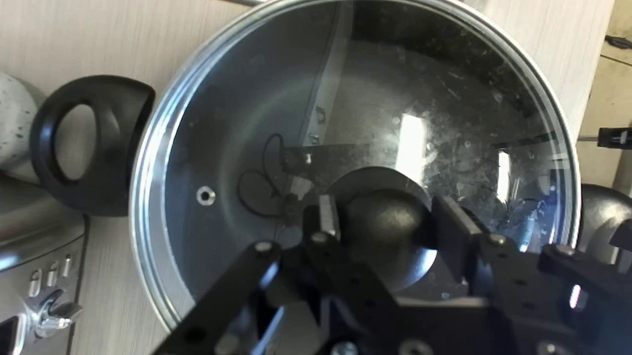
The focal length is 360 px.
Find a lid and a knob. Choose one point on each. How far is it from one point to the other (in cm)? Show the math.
Lid: pixel (334, 88), depth ~ 20.3 cm
Knob: pixel (58, 316), depth ~ 24.4 cm
Offset across the image ~ 23.3 cm
Depth offset = 24.4 - 20.3 = 4.1 cm
Distance = sqrt(offset across the image**2 + depth offset**2) = sqrt(23.3**2 + 4.1**2) = 23.7 cm
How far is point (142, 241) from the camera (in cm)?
19.8
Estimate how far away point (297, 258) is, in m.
0.122
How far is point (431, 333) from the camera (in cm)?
8.7
